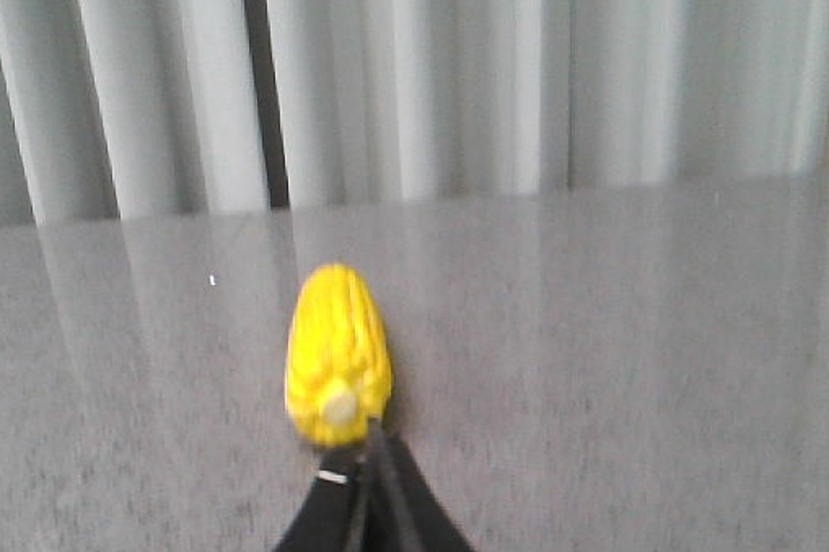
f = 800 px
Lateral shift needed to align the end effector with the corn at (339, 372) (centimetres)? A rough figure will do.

1 cm left

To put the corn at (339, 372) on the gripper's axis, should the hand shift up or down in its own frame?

down

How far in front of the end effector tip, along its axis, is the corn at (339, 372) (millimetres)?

212 mm

